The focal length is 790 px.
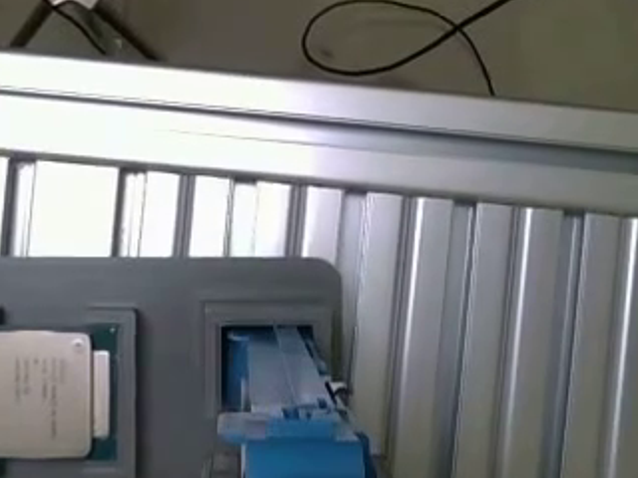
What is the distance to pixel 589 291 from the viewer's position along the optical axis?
29.4 centimetres

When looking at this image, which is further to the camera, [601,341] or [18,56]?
[601,341]

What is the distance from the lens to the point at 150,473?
10.04 inches

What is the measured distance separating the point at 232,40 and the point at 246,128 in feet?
2.821

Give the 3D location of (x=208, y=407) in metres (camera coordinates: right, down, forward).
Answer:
(-0.037, 0.056, 0.256)

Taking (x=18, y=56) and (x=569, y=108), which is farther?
(x=569, y=108)

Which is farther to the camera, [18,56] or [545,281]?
[545,281]

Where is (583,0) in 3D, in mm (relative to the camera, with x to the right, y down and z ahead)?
(378, -344, 1179)

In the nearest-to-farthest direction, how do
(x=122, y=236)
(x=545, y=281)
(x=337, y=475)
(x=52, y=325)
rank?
1. (x=337, y=475)
2. (x=52, y=325)
3. (x=122, y=236)
4. (x=545, y=281)

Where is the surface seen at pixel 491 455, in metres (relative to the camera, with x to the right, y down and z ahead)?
(0.061, 0.078, 0.288)

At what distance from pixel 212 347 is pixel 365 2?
0.960 m

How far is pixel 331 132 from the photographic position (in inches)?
11.15

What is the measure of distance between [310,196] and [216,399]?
7.9 centimetres

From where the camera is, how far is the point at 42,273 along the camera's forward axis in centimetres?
25.5

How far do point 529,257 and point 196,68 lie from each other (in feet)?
0.450

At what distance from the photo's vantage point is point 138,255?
0.272 metres

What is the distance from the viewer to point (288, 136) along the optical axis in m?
0.281

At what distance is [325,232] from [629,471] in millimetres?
140

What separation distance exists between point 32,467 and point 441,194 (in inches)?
6.66

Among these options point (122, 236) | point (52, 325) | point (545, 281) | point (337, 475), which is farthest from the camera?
point (545, 281)

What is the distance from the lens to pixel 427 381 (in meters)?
0.285

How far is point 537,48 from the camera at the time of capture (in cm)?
116.5

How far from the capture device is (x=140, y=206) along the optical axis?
0.897 ft
